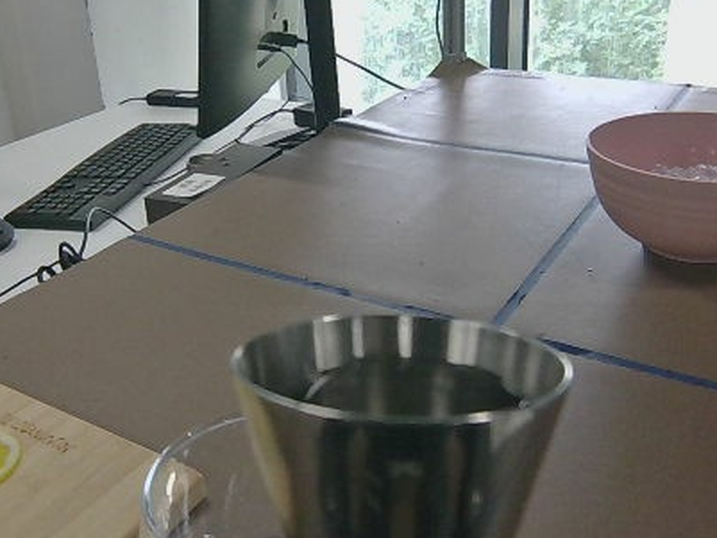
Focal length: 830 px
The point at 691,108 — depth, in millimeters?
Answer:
1163 millimeters.
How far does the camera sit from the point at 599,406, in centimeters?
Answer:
56.8 centimeters.
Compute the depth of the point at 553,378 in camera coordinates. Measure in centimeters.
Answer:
22.9 centimeters.
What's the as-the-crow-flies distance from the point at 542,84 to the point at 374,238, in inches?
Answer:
24.5 inches.
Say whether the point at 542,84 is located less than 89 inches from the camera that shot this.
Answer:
Yes.
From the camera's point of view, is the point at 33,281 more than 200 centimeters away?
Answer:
No.
